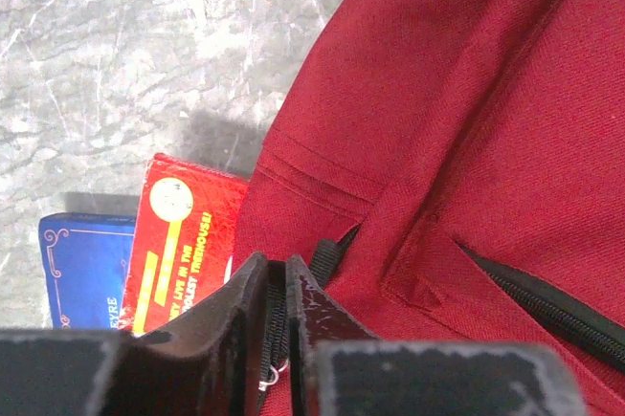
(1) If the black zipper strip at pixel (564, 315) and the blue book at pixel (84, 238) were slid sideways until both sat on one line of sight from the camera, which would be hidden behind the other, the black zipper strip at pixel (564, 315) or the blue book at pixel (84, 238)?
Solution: the blue book
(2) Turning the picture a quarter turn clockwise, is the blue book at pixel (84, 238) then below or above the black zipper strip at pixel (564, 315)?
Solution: above
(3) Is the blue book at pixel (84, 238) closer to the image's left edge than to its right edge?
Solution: yes
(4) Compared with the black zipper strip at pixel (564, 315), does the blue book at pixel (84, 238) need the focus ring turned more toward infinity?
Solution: yes
